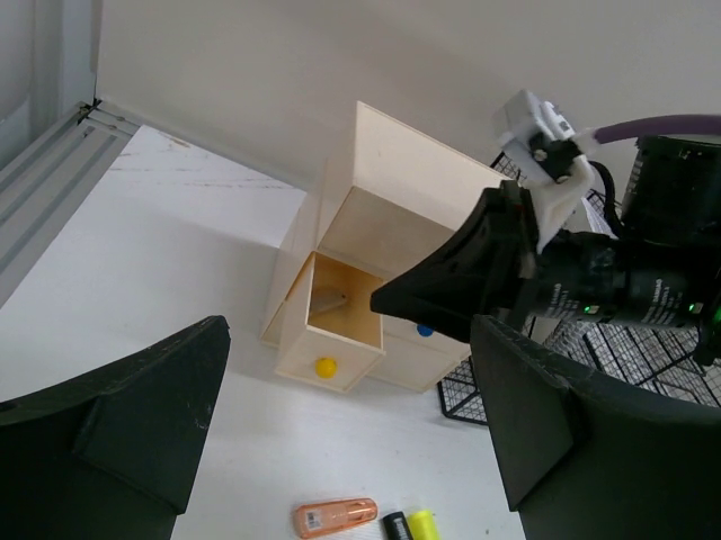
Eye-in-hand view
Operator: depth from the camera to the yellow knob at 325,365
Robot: 376 mm
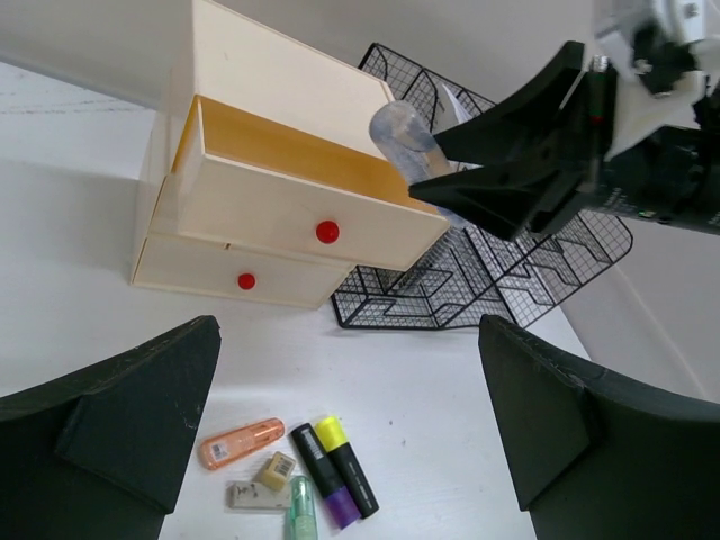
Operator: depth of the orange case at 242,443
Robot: 409 mm
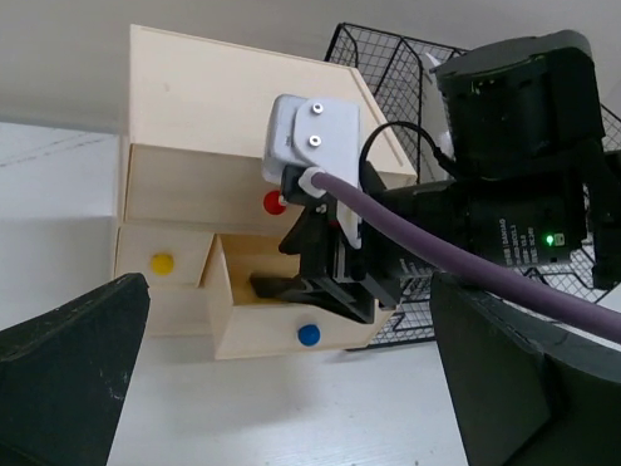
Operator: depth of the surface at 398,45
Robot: 651 mm
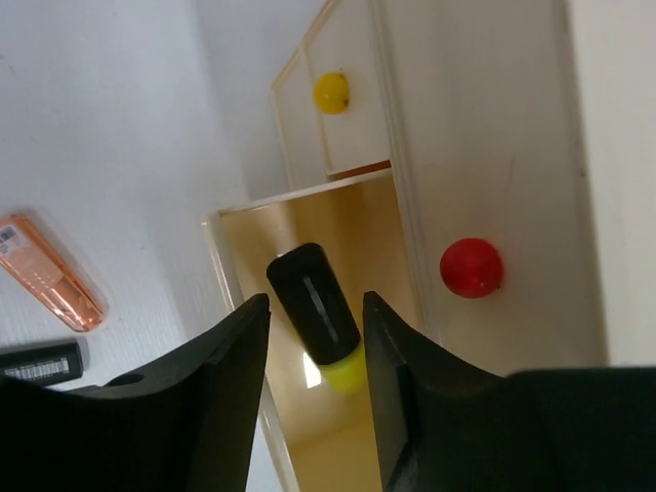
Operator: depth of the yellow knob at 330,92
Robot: 187 mm
